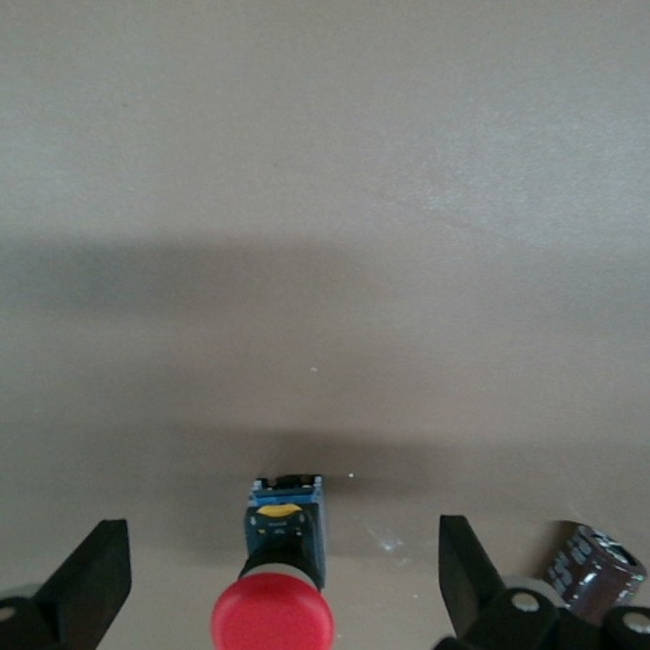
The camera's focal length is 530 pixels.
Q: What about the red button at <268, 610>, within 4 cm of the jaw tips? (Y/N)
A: Y
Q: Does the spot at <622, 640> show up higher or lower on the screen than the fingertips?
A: lower
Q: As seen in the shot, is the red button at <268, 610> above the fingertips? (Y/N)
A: N
